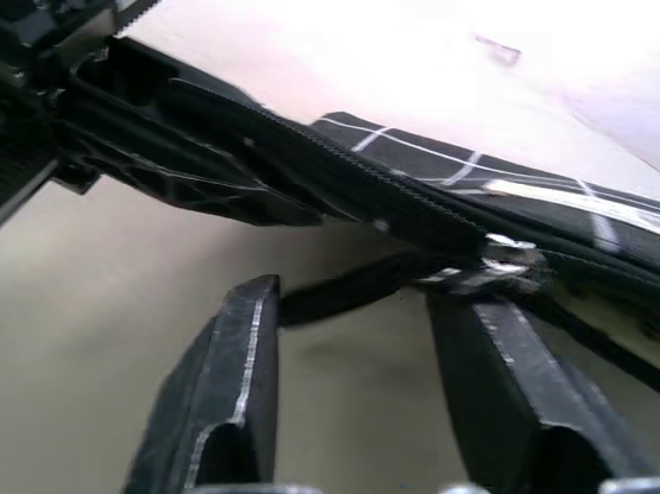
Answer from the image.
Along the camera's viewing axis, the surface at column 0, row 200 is 103 mm out.
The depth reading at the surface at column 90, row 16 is 102 mm.
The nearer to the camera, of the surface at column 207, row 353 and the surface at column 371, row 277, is the surface at column 207, row 353.
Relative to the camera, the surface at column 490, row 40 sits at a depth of 240 mm.
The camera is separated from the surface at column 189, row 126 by 107 mm.
